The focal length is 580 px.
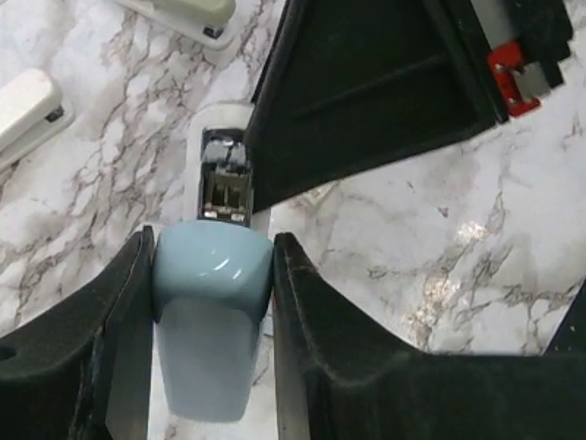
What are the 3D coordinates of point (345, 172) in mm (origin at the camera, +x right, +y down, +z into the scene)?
(15, -15, 174)

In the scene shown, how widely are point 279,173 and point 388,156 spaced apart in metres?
0.033

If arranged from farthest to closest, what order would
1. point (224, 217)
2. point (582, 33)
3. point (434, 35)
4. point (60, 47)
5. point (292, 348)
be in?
point (582, 33)
point (60, 47)
point (224, 217)
point (434, 35)
point (292, 348)

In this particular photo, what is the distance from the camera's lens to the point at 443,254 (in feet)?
1.381

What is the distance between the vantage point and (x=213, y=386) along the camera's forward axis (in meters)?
0.153

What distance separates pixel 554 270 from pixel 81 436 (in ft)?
1.370

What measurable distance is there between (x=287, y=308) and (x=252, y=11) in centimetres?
38.9

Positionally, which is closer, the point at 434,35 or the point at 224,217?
the point at 434,35

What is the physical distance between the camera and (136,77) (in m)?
0.418

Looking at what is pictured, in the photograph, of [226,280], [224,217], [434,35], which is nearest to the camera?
[226,280]

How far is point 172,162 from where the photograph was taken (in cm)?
40.7

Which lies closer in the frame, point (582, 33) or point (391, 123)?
point (391, 123)

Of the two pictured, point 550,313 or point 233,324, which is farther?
point 550,313

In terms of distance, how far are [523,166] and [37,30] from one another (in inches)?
15.17

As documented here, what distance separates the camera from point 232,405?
6.35 inches

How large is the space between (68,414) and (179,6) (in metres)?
0.374

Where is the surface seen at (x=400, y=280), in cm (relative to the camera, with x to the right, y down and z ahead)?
(7.4, 4.1, 41.2)

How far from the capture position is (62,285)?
37.7 cm

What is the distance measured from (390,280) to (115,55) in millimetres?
263

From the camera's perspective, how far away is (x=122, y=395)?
0.096 metres

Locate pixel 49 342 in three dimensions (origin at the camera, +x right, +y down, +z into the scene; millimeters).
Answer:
(-34, 17, 78)

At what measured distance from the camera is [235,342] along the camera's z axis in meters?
0.137

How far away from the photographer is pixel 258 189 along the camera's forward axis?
0.591 feet
